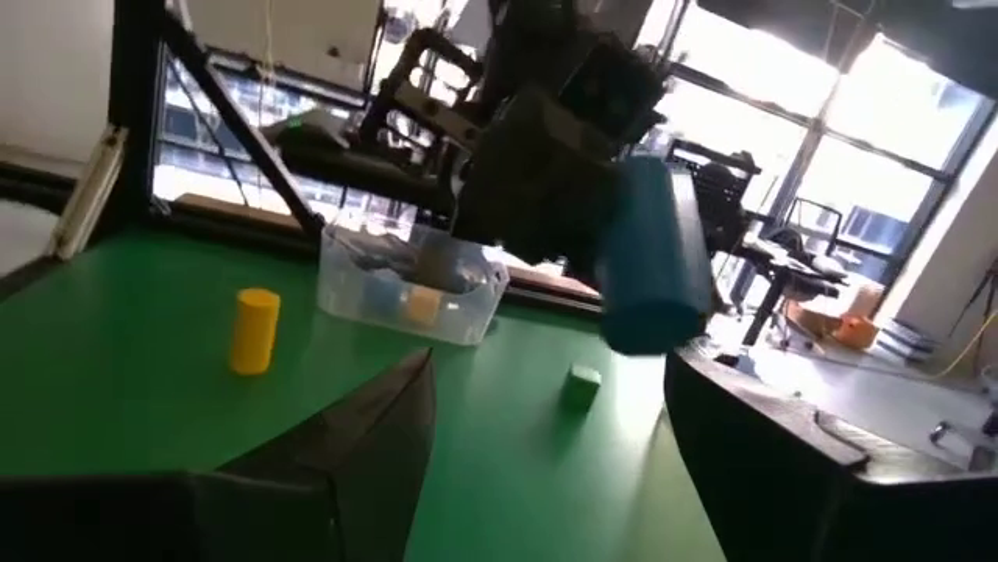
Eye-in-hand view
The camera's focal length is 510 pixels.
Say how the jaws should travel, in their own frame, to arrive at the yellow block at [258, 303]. Measured from the fingertips in the tool frame, the yellow block at [258, 303] lies 20.0 centimetres left, 9.2 centimetres down and 25.5 centimetres forward.
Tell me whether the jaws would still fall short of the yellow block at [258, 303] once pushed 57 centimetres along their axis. no
